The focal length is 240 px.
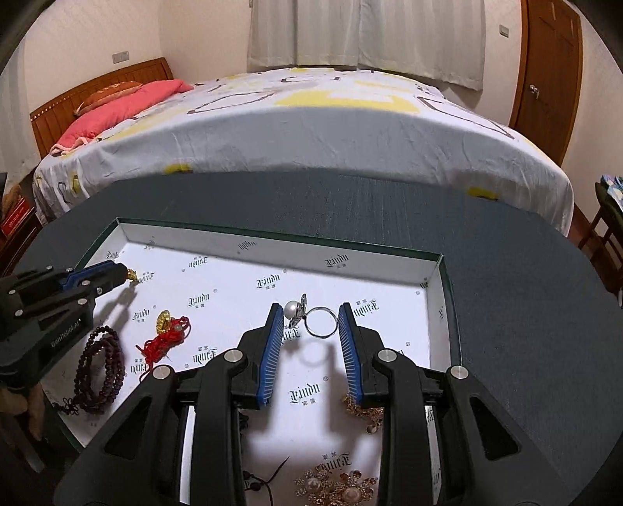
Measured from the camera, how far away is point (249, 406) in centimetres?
6.3

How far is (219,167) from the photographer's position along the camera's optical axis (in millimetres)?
394

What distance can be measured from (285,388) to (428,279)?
129 mm

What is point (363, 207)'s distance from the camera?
28.1 cm

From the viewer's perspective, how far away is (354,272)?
182mm

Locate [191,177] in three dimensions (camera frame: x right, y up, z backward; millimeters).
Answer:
(-212, 130, -375)

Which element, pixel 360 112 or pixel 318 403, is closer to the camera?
pixel 318 403

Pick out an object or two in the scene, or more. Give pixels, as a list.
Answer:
- silver pearl ring (314, 317)
- dark red bead bracelet (101, 369)
- wooden door (553, 70)

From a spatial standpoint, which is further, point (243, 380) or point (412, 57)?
point (412, 57)

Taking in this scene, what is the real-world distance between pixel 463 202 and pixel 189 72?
7.261 feet

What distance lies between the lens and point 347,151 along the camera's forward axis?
34.4cm

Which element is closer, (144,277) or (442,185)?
(144,277)

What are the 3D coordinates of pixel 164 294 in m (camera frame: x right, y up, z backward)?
(-0.127, -0.038, -0.178)

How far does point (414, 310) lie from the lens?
0.161 meters

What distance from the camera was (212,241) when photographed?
19.5 cm

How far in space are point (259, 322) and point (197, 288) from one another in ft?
0.216

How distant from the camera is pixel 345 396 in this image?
0.123m

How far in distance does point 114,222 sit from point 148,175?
0.285 metres
